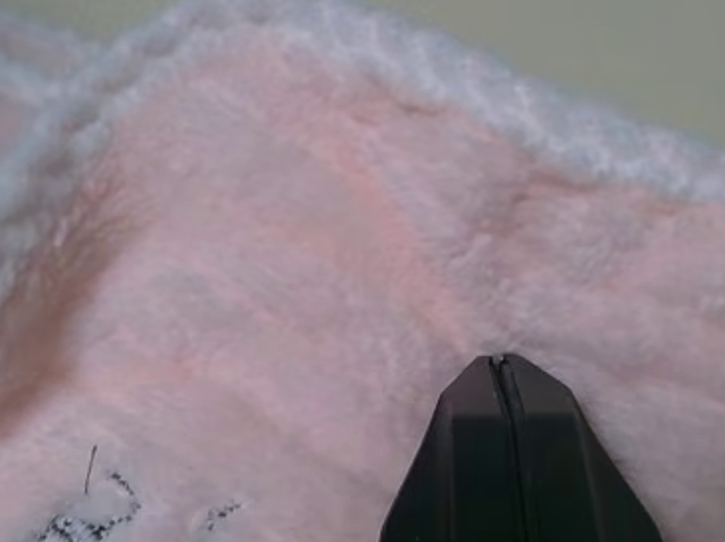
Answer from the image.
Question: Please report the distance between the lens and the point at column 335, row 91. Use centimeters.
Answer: 19.2 cm, roughly.

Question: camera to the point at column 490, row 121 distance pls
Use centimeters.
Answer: 18.1 cm from the camera.

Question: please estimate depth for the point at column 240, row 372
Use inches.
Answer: 6.9 in.

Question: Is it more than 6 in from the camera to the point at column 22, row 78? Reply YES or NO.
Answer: YES.

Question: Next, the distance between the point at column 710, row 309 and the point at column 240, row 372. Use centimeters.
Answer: Just about 10.2 cm.

